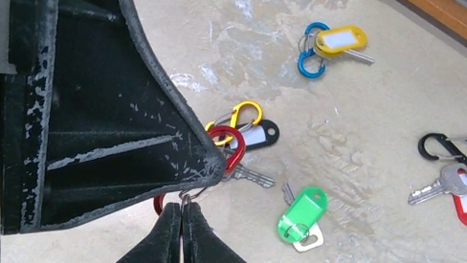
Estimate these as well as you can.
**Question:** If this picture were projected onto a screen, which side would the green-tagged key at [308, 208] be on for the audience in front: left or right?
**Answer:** right

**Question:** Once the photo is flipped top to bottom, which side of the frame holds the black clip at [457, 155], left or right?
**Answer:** right

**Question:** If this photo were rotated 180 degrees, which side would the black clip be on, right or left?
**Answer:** left

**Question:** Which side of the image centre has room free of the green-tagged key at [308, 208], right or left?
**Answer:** left

